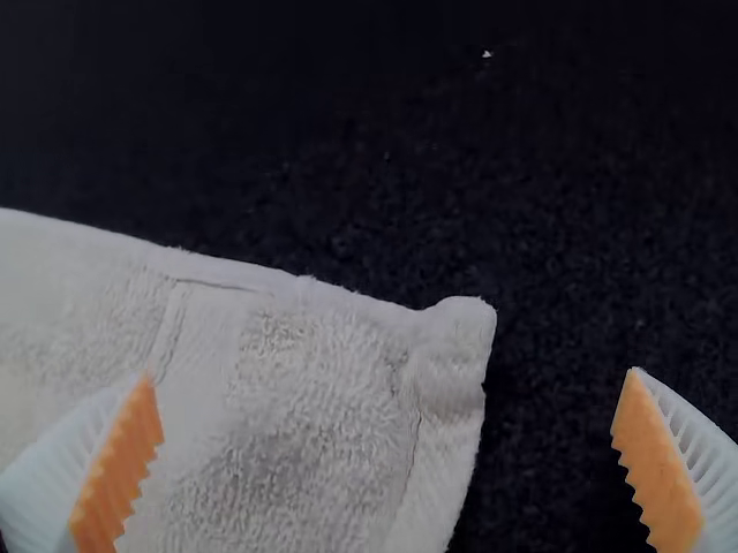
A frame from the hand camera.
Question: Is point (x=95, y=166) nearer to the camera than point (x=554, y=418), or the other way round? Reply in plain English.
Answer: Pretty sure it's point (x=554, y=418).

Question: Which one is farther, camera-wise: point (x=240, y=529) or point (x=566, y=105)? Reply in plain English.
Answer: Looks like point (x=566, y=105).

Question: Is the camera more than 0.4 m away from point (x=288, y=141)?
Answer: No.

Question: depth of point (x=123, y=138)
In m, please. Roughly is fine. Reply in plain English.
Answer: Its depth is about 0.20 m.

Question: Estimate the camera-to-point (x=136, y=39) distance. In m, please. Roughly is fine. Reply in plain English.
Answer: 0.23 m, roughly.

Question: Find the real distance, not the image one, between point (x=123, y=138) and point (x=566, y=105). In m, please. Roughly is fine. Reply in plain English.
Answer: About 0.14 m.

